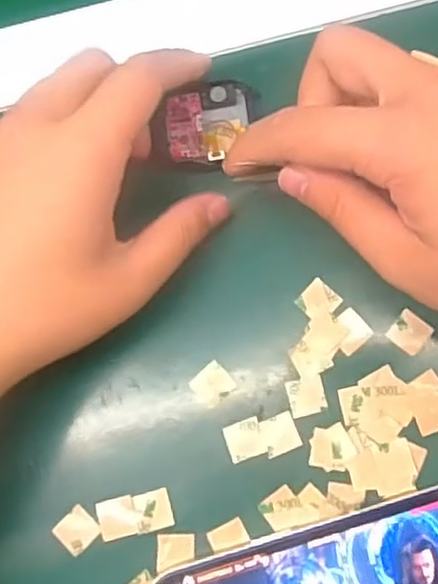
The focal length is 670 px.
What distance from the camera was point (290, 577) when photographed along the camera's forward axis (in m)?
0.27

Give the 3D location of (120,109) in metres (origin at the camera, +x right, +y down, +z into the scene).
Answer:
(-0.036, -0.067, 0.249)

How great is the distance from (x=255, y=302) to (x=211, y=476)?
0.243 feet

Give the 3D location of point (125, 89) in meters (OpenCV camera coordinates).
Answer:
(-0.034, -0.075, 0.250)

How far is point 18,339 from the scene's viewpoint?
24.3 cm

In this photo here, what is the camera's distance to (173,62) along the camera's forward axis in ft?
0.89

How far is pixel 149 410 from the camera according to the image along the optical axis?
0.963 ft

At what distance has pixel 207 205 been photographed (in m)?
0.28

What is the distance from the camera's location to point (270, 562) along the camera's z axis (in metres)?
0.27

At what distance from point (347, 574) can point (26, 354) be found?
0.15m

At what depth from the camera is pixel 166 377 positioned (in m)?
0.29

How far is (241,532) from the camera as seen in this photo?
27.9 centimetres

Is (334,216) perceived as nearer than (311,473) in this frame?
Yes

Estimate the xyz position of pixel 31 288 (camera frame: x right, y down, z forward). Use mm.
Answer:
(-64, -2, 243)

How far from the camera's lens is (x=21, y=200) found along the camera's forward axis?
24.4 centimetres

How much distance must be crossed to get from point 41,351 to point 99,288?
0.097ft

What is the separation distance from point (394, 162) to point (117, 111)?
0.339 feet

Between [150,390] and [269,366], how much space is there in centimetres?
5.2

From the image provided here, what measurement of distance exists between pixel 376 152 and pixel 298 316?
0.10m

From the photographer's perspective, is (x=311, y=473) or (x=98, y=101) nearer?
(x=98, y=101)

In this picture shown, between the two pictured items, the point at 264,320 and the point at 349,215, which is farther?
the point at 264,320
